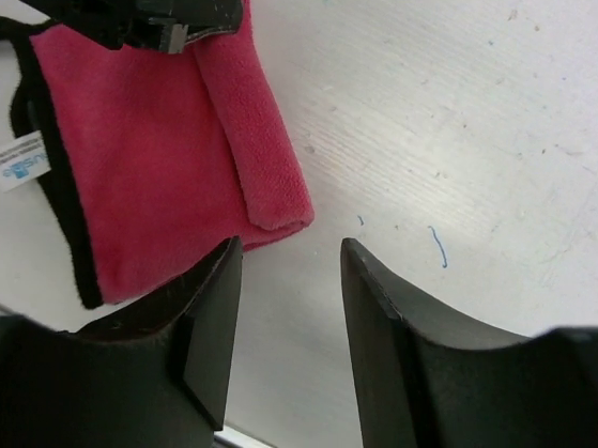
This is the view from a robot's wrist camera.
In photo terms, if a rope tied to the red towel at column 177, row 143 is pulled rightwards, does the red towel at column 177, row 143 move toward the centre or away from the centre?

toward the centre

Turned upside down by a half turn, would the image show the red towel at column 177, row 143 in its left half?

no

